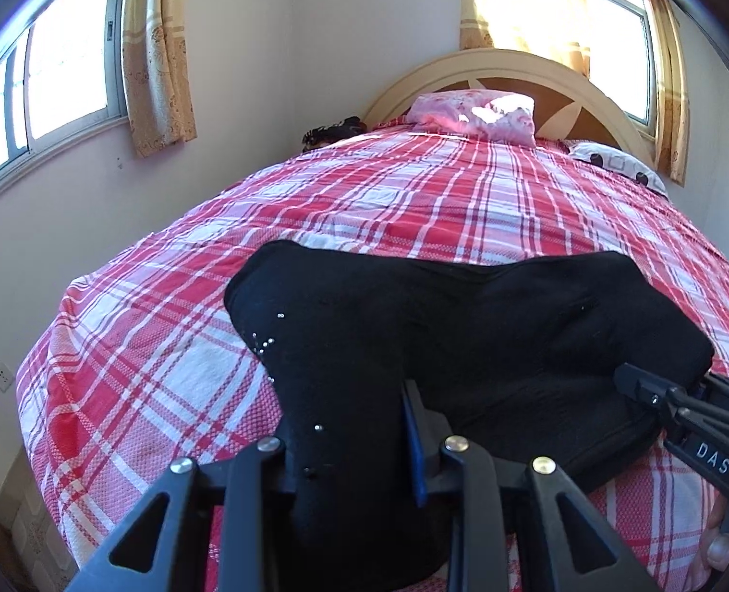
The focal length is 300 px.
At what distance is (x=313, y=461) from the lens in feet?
0.243

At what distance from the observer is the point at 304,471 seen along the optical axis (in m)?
0.071

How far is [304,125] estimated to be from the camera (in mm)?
1710

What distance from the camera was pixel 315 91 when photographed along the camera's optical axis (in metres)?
1.549

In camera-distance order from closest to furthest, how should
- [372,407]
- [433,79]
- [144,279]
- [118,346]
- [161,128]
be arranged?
[372,407] < [118,346] < [144,279] < [161,128] < [433,79]

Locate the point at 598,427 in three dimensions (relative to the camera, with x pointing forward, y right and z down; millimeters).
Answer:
(98, 114, 61)

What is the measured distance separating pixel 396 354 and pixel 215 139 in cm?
151.5

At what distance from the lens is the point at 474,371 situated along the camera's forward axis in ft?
0.424

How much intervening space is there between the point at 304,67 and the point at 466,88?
1.021 metres

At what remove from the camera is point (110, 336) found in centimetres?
18.0

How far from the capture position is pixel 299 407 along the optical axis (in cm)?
8.7

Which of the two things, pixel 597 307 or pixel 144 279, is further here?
pixel 144 279

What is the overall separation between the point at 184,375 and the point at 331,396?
12.2 centimetres

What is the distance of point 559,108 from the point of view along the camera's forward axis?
110.2cm

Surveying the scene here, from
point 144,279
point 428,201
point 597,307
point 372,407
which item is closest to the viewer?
point 372,407

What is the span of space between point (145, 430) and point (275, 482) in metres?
0.121

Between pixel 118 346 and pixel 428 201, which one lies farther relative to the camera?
pixel 428 201

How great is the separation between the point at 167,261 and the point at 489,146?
0.988 metres

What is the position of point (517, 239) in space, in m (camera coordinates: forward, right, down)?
(0.284, 0.165, -0.063)

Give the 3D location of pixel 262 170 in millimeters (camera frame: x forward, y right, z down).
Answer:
(612, -234, -295)

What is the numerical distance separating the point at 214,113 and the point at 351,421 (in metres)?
1.562

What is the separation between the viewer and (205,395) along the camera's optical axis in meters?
0.146

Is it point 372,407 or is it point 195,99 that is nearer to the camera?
point 372,407
